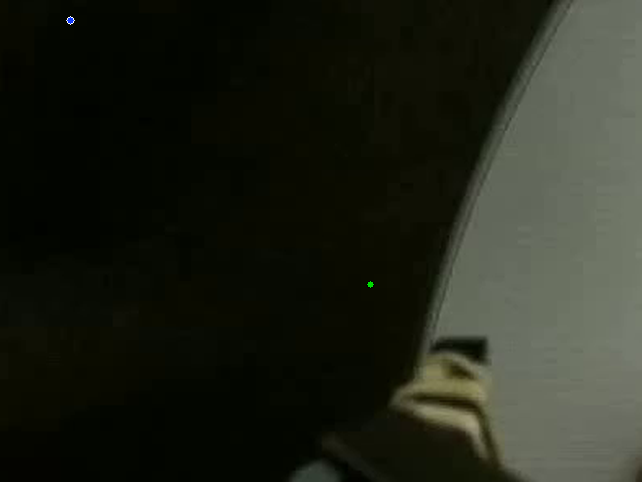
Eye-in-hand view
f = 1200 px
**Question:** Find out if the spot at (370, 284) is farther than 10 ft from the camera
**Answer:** no

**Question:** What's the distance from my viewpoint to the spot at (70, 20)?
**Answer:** 4.2 ft

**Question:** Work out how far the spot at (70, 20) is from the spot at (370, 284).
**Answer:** 1.3 ft

